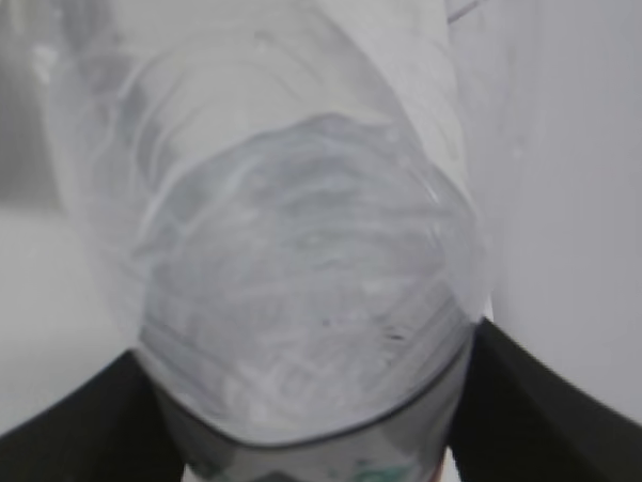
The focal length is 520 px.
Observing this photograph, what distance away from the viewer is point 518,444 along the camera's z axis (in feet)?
0.251

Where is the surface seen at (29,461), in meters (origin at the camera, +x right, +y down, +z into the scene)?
(-0.035, 0.027, 0.065)

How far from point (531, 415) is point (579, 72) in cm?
40.6

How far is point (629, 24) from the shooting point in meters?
0.378

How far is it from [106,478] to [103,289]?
7.37 inches

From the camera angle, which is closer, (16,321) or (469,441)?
(469,441)

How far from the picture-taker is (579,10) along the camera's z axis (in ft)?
1.339

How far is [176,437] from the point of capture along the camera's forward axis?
0.332 feet

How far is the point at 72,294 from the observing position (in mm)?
230

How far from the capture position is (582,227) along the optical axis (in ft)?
1.323

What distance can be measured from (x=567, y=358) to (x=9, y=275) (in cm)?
38.0

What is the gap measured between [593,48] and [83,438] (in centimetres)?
44.3

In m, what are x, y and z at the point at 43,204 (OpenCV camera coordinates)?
(-0.121, -0.016, 0.231)

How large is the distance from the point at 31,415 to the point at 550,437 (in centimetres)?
20.6

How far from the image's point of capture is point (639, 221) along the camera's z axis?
372 millimetres

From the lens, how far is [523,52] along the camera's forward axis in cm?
44.3

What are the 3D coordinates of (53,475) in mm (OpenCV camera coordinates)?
(-31, 27, 62)

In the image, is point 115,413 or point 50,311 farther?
point 50,311

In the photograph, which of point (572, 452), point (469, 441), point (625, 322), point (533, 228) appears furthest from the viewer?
point (533, 228)

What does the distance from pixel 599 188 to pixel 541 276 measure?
3.24 inches

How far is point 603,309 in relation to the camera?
1.280ft

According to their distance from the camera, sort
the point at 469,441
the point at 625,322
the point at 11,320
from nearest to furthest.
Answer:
the point at 469,441 < the point at 11,320 < the point at 625,322
